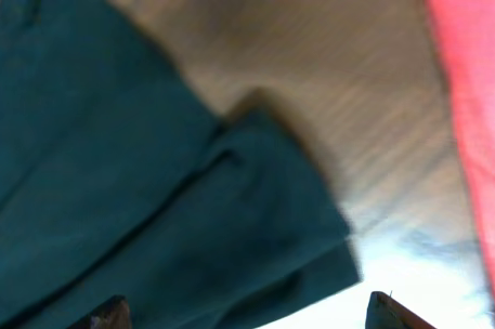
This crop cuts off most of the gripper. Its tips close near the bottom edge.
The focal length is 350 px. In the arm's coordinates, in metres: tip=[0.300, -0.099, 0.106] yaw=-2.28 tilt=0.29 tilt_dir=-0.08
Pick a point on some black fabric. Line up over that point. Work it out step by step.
Black fabric: at (89, 195)
Spot straight below the gripper: (280, 214)
Gap right in the picture ≈ -0.124 m
Gap up in the picture ≈ 0.005 m
Picture right, in the arm's axes = (cos(yaw), sin(yaw)) = (cos(-2.28), sin(-2.28)) = (-0.651, -0.759)
Picture up, in the arm's axes = (-sin(yaw), cos(yaw)) = (0.759, -0.651)
Move = gap right * picture right + gap up * picture up = -0.124 * (-0.651, -0.759) + 0.005 * (0.759, -0.651) = (0.085, 0.091) m
Goal = tip + move = (0.300, -0.099) + (0.085, 0.091) = (0.385, -0.008) m
Length of the move = sqrt(0.085^2 + 0.091^2) = 0.125 m
Already lined up (within 0.02 m)? 0.125 >= 0.02, so no
